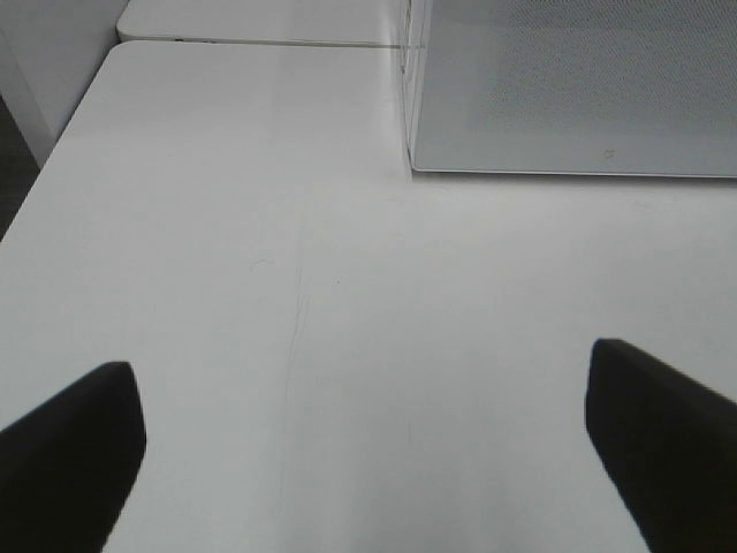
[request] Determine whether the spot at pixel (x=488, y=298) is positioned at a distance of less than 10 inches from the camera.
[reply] No
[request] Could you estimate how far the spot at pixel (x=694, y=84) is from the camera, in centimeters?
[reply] 46 centimeters
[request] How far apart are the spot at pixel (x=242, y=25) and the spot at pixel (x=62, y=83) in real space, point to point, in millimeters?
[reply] 239 millimeters
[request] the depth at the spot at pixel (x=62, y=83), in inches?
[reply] 23 inches
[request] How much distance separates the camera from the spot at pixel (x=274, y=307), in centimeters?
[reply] 43 centimeters
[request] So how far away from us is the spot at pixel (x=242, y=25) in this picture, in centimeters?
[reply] 72 centimeters
